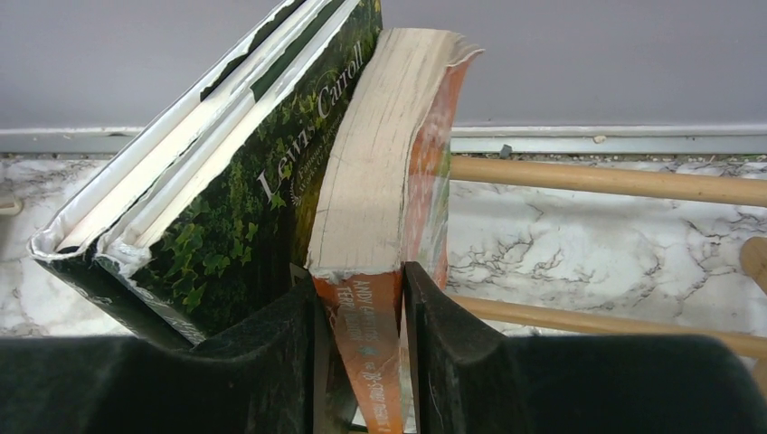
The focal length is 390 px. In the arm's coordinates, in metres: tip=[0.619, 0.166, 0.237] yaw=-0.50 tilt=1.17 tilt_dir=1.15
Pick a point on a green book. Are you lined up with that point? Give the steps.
Green book: at (241, 76)
Going straight down, the gripper lands at: (368, 267)
Offset right in the picture: about -0.033 m
Offset up in the picture: about 0.059 m
Picture right, in the arm's axes = (cos(yaw), sin(yaw)) = (cos(-0.50), sin(-0.50)) = (0.878, -0.479)
Picture up, in the arm's axes = (-sin(yaw), cos(yaw)) = (0.479, 0.878)
Move = offset right * picture right + offset up * picture up = -0.033 * (0.878, -0.479) + 0.059 * (0.479, 0.878) = (-0.001, 0.068) m
Goal = tip + move = (0.619, 0.166) + (-0.001, 0.068) = (0.618, 0.234) m
Length of the move = sqrt((-0.001)^2 + 0.068^2) = 0.068 m
Lined up (within 0.02 m)? 0.068 >= 0.02, so no
